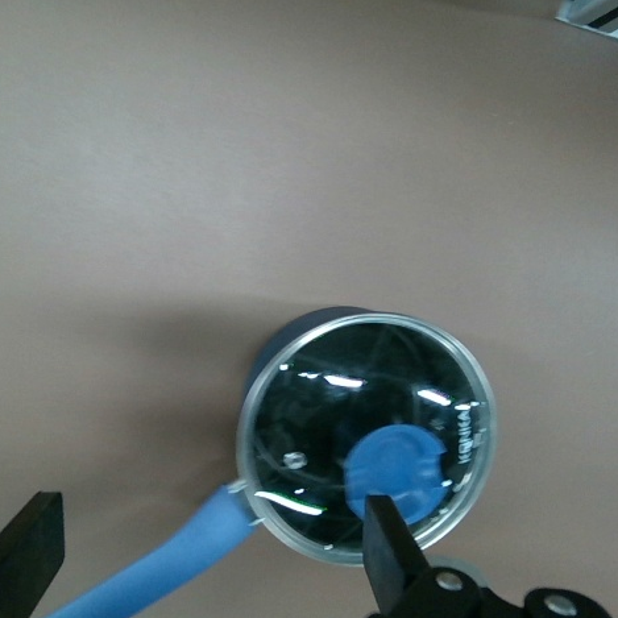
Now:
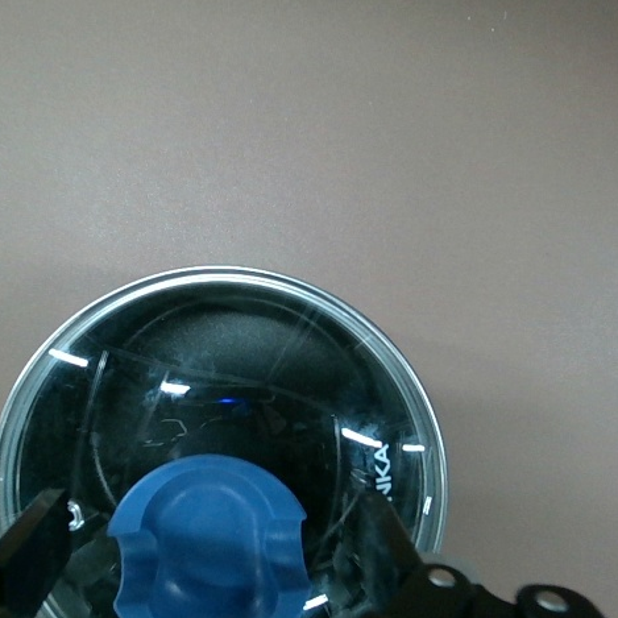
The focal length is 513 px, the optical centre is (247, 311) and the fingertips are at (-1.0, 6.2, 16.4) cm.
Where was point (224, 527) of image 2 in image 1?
[399, 459]
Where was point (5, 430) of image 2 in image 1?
[251, 411]
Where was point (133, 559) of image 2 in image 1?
[357, 477]
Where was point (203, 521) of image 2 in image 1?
[389, 456]
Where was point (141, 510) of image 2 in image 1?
[361, 453]
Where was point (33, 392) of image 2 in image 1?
[266, 388]
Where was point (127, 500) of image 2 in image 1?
[354, 449]
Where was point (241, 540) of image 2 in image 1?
[406, 465]
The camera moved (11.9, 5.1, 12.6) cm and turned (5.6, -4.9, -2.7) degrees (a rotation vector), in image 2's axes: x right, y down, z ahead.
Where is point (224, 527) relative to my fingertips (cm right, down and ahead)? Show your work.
Match in image 1: (399, 459)
Lens distortion: small
With the camera's turn undone = (399, 459) rotated by (-5.6, 4.9, 2.7) degrees = (446, 529)
Shift in x = 446 − 224 = 222 px
Pixels from centre = 446 − 247 = 199 px
Depth = (focal length × move right − pixels from centre × move ahead) / shift = (513 × 11.9 − 199 × 12.6) / 222 = (6104.7 − 2507.4) / 222 = 3597.3 / 222 = 16.2 cm
Right of the camera = (x − centre x) × depth / focal length = (224 − 247) × 16.2 / 513 = -0.7 cm
Down from the camera = (y − centre y) × depth / focal length = (527 − 311) × 16.2 / 513 = 6.8 cm
From the fingertips = (right, down, depth) − fingertips = (-0.7, 6.8, 16.2) − (-1.0, 6.2, 16.4) = (0.3, 0.6, -0.2) cm
Is that point where the fingertips would close? yes
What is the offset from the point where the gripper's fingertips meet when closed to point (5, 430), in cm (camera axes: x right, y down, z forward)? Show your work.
Match in image 1: (251, 411)
Lens distortion: small
With the camera's turn undone = (251, 411) rotated by (-5.6, 4.9, 2.7) degrees = (290, 466)
Shift in x = 290 − 5 = 285 px
Pixels from centre = 290 − 247 = 43 px
Depth = (focal length × move right − pixels from centre × move ahead) / shift = (513 × 11.9 − 43 × 12.6) / 285 = (6104.7 − 541.8) / 285 = 5562.9 / 285 = 19.5 cm
Right of the camera = (x − centre x) × depth / focal length = (5 − 247) × 19.5 / 513 = -9.2 cm
Down from the camera = (y − centre y) × depth / focal length = (430 − 311) × 19.5 / 513 = 4.5 cm
From the fingertips = (right, down, depth) − fingertips = (-9.2, 4.5, 19.5) − (-1.0, 6.2, 16.4) = (-8.2, -1.7, 3.1) cm
Is that point where the fingertips would close? no
